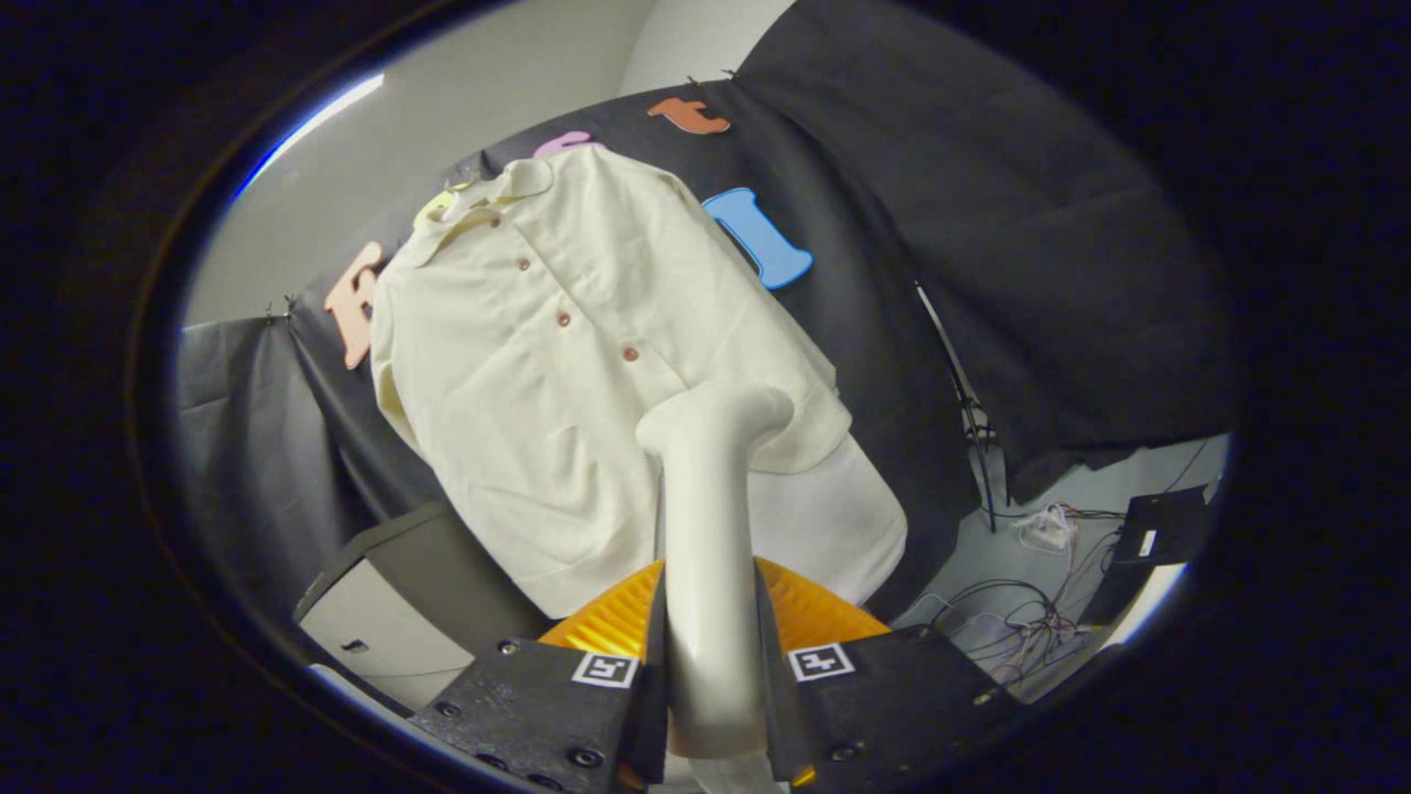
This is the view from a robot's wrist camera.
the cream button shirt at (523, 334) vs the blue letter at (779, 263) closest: the cream button shirt
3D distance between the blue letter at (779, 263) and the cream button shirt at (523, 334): 56.9 cm
